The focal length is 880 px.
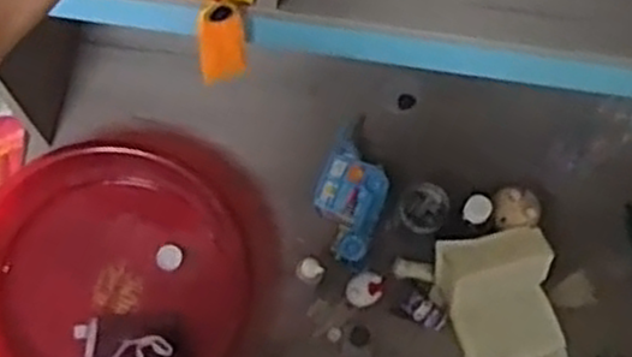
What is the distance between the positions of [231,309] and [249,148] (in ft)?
0.725

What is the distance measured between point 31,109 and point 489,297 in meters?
0.627

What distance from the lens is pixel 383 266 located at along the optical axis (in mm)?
1168

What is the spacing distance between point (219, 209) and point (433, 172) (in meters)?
0.321

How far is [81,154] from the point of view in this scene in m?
1.123

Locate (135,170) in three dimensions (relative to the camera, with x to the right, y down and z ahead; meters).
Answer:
(-0.235, -0.011, 1.133)

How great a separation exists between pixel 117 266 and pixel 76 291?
0.205 feet

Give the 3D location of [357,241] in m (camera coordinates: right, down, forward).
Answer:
(0.052, 0.079, 1.117)

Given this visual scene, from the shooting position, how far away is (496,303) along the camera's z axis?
3.627 feet

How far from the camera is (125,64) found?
3.834ft

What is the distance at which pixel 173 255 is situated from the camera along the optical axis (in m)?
1.144

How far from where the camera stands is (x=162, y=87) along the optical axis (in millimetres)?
1172

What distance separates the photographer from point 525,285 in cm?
110.2

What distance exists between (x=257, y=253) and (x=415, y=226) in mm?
204

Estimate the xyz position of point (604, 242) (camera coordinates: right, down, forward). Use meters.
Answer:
(0.375, 0.083, 1.177)

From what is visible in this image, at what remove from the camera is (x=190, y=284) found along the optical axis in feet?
3.751

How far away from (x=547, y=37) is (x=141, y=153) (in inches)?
22.38

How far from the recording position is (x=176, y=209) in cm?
113.9
